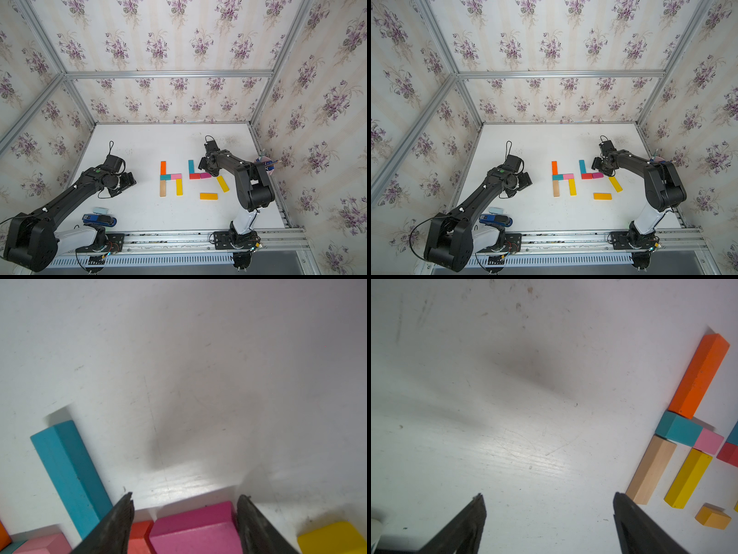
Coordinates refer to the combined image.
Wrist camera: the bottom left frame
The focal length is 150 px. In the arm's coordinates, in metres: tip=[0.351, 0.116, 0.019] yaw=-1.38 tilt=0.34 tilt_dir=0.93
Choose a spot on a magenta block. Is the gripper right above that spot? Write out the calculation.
Magenta block: at (198, 531)
Spot straight below the gripper: (184, 490)
Error right in the image: about 0.013 m
Error up in the image: about -0.014 m
Image right, in the arm's axes = (cos(yaw), sin(yaw)) = (cos(-1.38), sin(-1.38)) = (0.190, -0.982)
Image up, in the arm's axes = (-sin(yaw), cos(yaw)) = (0.982, 0.190)
Move = error right * image right + error up * image up = 0.013 * (0.190, -0.982) + (-0.014) * (0.982, 0.190) = (-0.011, -0.015) m
Target = tip + move = (0.351, 0.116) + (-0.011, -0.015) = (0.340, 0.101) m
Distance to move = sqrt((-0.011)^2 + (-0.015)^2) = 0.019 m
Lined up (within 0.02 m)? 0.019 < 0.02, so yes
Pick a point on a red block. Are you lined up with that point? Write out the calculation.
Red block: at (141, 536)
Spot straight below the gripper: (184, 490)
Error right in the image: about -0.027 m
Error up in the image: about -0.029 m
Image right, in the arm's axes = (cos(yaw), sin(yaw)) = (cos(-1.38), sin(-1.38)) = (0.190, -0.982)
Image up, in the arm's axes = (-sin(yaw), cos(yaw)) = (0.982, 0.190)
Move = error right * image right + error up * image up = -0.027 * (0.190, -0.982) + (-0.029) * (0.982, 0.190) = (-0.034, 0.021) m
Target = tip + move = (0.351, 0.116) + (-0.034, 0.021) = (0.317, 0.137) m
Distance to move = sqrt((-0.034)^2 + 0.021^2) = 0.040 m
Lined up (within 0.02 m)? 0.040 >= 0.02, so no
